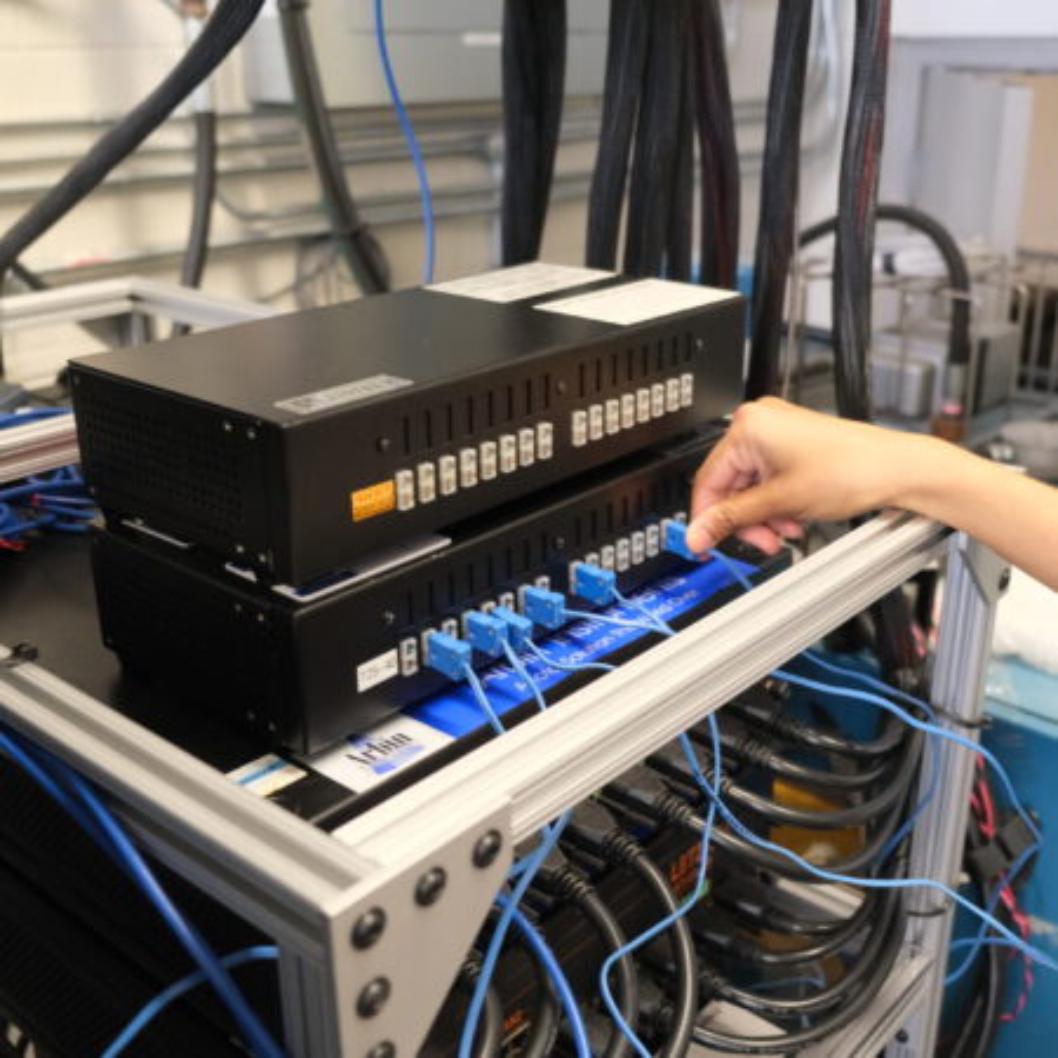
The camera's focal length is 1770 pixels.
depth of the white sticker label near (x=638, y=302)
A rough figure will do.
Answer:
roughly 49in
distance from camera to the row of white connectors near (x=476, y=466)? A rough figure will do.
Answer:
roughly 44in
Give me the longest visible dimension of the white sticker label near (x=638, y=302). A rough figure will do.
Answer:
roughly 6in
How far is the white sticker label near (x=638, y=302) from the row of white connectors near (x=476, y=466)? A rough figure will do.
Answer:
roughly 8in
